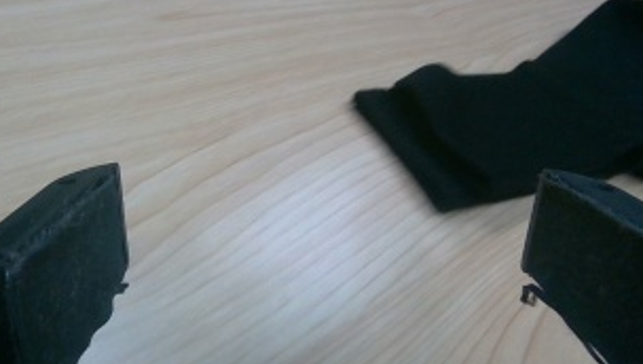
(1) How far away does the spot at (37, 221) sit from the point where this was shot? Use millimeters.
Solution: 68 mm
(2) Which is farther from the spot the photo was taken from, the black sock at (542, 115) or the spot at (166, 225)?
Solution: the black sock at (542, 115)
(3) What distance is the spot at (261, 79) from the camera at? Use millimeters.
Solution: 217 mm
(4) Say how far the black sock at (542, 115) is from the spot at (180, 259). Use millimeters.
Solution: 195 mm
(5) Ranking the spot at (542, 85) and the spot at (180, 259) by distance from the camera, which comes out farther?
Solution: the spot at (542, 85)
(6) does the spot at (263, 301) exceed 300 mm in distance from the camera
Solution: no
